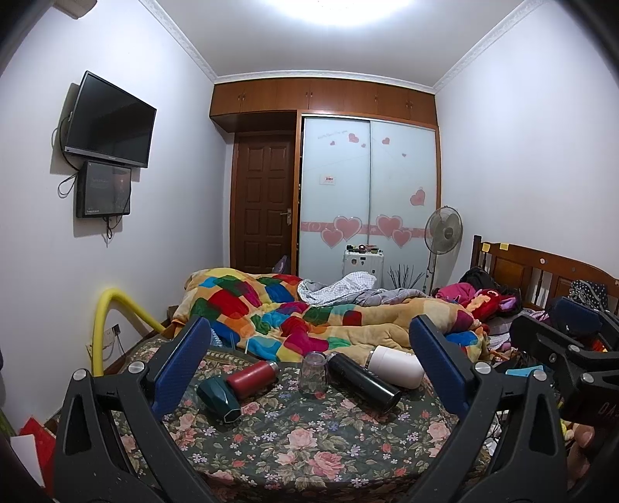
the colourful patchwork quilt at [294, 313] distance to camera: 3 ft
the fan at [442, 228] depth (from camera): 6 ft
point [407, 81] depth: 7 ft
